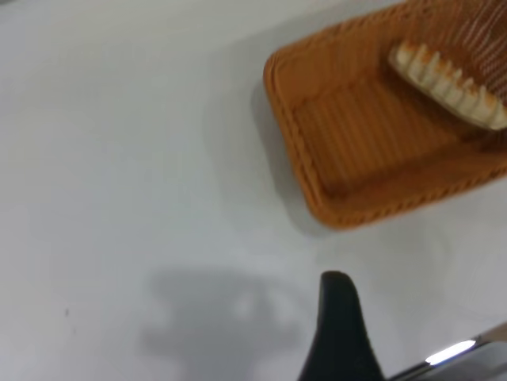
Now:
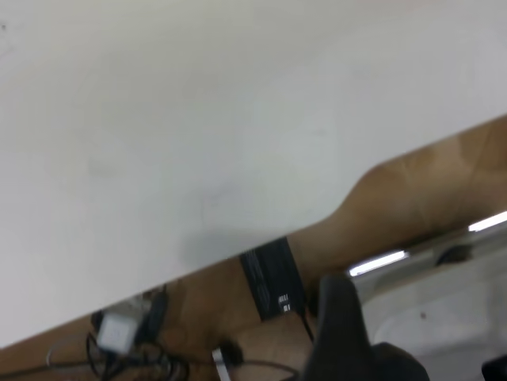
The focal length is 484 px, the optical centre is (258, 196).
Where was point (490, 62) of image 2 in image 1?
[411, 320]
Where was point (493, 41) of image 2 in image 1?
[411, 305]
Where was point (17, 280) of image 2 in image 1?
out of view
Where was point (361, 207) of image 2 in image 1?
out of view
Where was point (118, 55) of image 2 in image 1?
[145, 329]
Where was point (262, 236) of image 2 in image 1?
out of view
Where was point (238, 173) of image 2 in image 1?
out of view
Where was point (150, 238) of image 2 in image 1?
out of view
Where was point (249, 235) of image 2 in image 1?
out of view
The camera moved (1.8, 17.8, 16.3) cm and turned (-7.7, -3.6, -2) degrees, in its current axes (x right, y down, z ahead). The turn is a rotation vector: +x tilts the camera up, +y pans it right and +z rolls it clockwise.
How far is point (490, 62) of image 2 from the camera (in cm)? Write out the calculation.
Match in image 1: (411, 320)
Lens distortion: small
Corrected for the turn = (411, 320) rotated by (7.7, 3.6, 2) degrees = (437, 260)
Shift in y = 260 - 62 = 198 px
Pixels from centre = 260 - 196 = 64 px
Depth = (focal length * move down - pixels from centre * move ahead) / shift = (484 * 17.8 - 64 * 16.3) / 198 = (8615.2 - 1043.2) / 198 = 7572 / 198 = 38.2 cm
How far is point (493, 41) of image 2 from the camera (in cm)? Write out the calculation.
Match in image 1: (411, 305)
Lens distortion: small
Corrected for the turn = (411, 305) rotated by (7.7, 3.6, 2) degrees = (439, 246)
Shift in y = 246 - 41 = 205 px
Pixels from centre = 246 - 196 = 50 px
Depth = (focal length * move down - pixels from centre * move ahead) / shift = (484 * 17.8 - 50 * 16.3) / 205 = (8615.2 - 815) / 205 = 7800.2 / 205 = 38.0 cm
